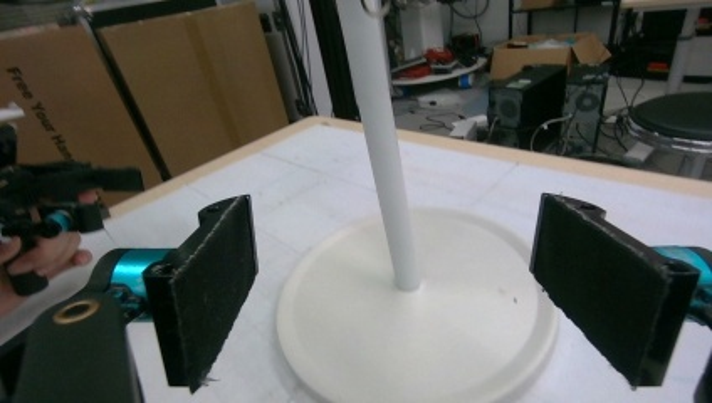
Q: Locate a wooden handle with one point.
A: not in frame
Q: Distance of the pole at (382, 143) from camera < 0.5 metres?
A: yes
